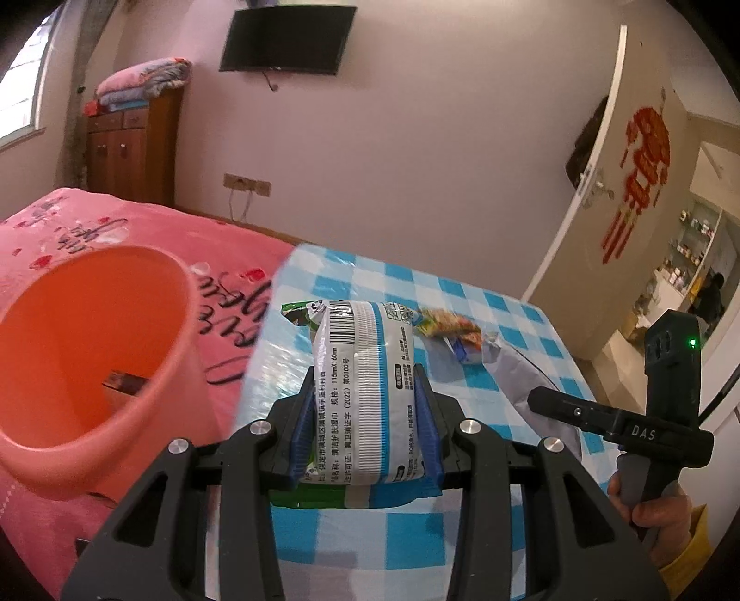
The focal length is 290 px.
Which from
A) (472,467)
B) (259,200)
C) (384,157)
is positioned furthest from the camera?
(259,200)

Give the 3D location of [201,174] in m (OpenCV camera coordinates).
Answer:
(-1.081, -0.833, 1.503)

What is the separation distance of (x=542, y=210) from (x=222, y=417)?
65.76 inches

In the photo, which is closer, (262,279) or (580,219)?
(262,279)

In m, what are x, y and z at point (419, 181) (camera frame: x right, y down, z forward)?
(0.280, -0.623, 1.367)

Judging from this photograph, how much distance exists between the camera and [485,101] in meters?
1.048

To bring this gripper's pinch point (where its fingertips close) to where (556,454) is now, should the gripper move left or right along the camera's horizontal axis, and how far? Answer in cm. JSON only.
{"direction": "right", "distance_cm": 5.4}

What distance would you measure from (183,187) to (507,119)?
2.045 m

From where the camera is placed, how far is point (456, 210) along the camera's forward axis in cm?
141.8

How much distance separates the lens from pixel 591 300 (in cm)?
121.0

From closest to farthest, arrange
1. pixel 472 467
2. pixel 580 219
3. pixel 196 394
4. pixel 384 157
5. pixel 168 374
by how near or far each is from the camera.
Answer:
pixel 472 467
pixel 168 374
pixel 196 394
pixel 580 219
pixel 384 157

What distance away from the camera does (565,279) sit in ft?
3.679

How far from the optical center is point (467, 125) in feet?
3.754

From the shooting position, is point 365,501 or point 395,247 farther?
point 395,247

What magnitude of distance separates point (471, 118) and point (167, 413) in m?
1.528

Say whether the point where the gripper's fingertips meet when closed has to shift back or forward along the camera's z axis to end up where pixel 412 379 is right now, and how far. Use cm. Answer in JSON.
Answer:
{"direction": "back", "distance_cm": 2.4}

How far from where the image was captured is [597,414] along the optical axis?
120mm

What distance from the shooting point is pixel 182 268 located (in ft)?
0.604

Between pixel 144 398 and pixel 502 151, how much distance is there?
1.572m

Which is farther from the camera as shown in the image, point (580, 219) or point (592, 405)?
point (580, 219)

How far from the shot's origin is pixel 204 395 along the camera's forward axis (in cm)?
19.4

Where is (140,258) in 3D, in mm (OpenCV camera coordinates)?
(-206, -39, 197)

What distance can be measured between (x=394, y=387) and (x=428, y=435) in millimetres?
27

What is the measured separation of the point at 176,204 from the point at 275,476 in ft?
7.263

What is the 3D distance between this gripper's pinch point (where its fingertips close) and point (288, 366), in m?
0.187

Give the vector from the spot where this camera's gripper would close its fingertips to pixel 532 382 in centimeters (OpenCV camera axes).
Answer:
(11.6, 2.2, 3.8)

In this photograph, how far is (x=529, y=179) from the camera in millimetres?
1227
